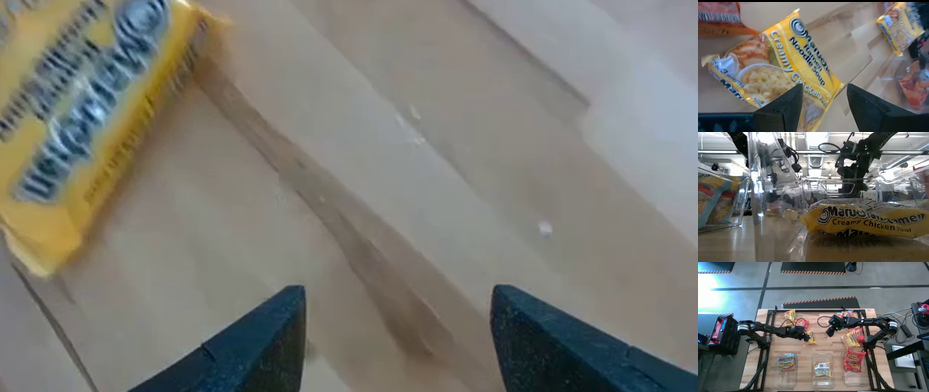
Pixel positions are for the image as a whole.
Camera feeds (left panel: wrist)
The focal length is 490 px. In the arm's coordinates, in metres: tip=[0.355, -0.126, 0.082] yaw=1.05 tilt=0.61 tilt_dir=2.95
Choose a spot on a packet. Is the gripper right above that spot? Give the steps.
Packet: at (53, 98)
Where the gripper would land: (437, 324)
Gap right in the picture ≈ -0.147 m
Gap up in the picture ≈ 0.089 m
Picture right, in the arm's axes = (cos(yaw), sin(yaw)) = (cos(1.05), sin(1.05)) = (0.498, 0.867)
Picture up, in the arm's axes = (-sin(yaw), cos(yaw)) = (-0.867, 0.498)
Move = gap right × picture right + gap up × picture up = -0.147 × (0.498, 0.867) + 0.089 × (-0.867, 0.498) = (-0.150, -0.083) m
Goal = tip + move = (0.355, -0.126) + (-0.150, -0.083) = (0.205, -0.209) m
Distance to move = √((-0.150)² + (-0.083)²) = 0.171 m
Lined up (within 0.02 m)? 0.171 ≥ 0.02, so no
